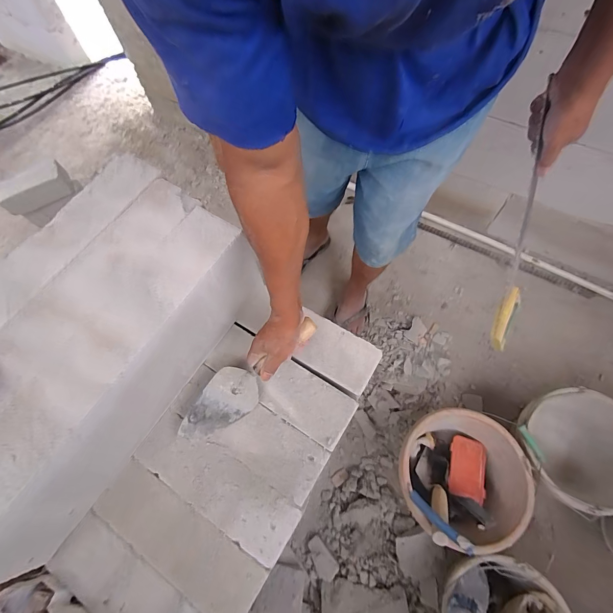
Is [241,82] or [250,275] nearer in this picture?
[241,82]

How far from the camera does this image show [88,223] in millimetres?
554

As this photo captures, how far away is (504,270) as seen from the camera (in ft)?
3.772

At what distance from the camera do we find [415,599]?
78.5cm

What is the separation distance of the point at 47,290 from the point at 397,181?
1.944 feet

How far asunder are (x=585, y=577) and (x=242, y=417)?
1002 millimetres

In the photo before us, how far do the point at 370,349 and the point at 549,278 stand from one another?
2.920ft

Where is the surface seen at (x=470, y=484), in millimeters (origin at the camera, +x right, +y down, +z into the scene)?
(390, 421, 789)

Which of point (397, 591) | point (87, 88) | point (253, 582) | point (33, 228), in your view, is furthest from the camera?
point (87, 88)

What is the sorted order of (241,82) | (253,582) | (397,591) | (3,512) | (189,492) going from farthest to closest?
(397,591), (189,492), (253,582), (3,512), (241,82)

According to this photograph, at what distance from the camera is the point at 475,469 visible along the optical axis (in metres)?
0.806

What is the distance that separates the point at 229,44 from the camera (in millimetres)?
231

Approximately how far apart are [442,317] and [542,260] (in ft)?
1.366

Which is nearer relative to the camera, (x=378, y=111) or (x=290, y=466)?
(x=378, y=111)

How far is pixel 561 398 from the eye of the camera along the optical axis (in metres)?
0.801

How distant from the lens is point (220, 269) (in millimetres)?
538

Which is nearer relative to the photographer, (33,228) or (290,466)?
(290,466)

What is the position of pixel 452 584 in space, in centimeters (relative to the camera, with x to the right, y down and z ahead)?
(30.7, 58.3, 69.6)

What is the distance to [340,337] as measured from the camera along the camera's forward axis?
26.11 inches

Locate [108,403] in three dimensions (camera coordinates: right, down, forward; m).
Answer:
(-0.274, 0.134, 0.460)

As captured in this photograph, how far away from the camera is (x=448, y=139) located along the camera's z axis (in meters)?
0.501

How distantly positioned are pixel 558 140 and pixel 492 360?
727 mm

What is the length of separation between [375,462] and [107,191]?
90.8 centimetres
